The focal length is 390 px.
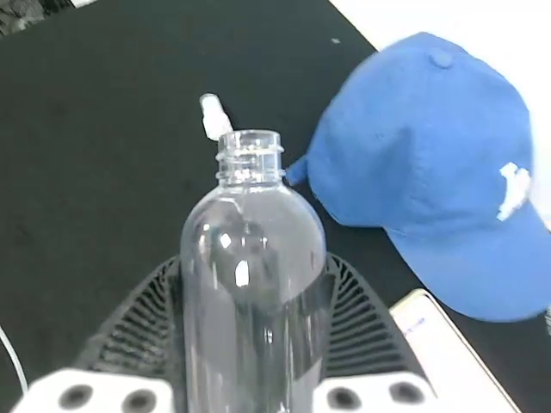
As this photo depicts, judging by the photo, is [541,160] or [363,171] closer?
[363,171]

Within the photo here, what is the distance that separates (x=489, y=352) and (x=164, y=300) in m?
0.31

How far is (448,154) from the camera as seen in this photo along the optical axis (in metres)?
0.28

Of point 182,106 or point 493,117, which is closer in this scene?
point 493,117

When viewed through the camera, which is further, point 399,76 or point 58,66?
point 58,66

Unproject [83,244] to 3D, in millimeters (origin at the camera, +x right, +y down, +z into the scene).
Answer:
(-158, 36, 331)

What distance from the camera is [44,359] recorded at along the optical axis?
0.30m

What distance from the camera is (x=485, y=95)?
0.29 metres

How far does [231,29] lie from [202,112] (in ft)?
0.35

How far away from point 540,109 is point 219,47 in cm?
33.4

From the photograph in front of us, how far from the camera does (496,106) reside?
29.6 cm

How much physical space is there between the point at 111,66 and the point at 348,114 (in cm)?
24.7

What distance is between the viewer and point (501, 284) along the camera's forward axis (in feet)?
1.09

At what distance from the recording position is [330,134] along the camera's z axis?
0.32m

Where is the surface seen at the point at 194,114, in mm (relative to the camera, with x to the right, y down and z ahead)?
(-74, -86, 378)

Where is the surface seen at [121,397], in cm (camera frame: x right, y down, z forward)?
(-3.1, 4.1, 8.3)

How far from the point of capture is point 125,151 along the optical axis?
36.1 cm

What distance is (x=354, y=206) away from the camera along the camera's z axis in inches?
12.95

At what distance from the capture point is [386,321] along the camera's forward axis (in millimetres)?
109

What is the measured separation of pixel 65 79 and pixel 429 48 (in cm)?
33.0
